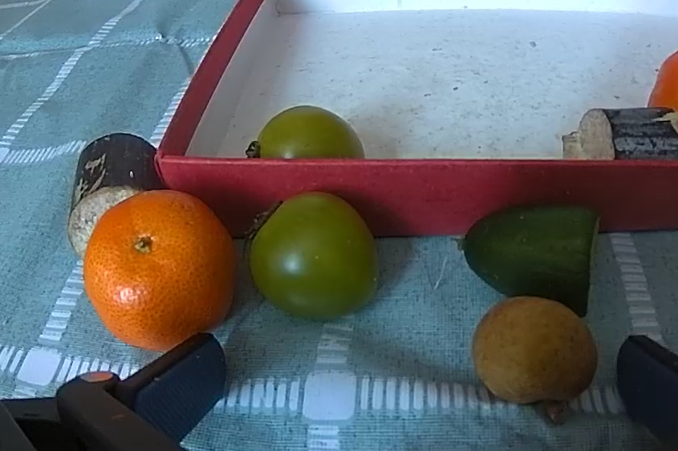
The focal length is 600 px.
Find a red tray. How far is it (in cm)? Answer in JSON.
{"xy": [544, 192], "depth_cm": 16.7}
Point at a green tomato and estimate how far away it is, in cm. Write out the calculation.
Position in the image: (310, 132)
Edges: (259, 132), (355, 132)
Span in the image = 355 - 259 = 96 px
Real span ≈ 2.9 cm
Depth = focal length · real span / span in the image = 600 · 2.9 / 96 = 18.1 cm
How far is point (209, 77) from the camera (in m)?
0.209
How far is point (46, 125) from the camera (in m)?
0.235
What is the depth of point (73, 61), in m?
0.281
